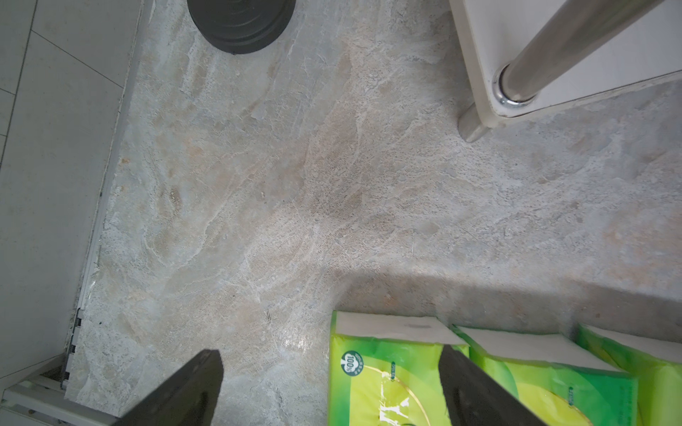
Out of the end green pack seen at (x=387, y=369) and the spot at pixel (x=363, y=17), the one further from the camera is the spot at pixel (x=363, y=17).
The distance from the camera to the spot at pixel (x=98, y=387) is 24.8cm.
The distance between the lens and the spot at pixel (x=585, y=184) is 21.4cm.
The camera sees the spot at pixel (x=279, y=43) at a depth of 24.4cm.
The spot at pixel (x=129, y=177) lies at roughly 25.3cm from the camera.
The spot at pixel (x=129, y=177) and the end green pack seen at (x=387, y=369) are 30.2cm apart.
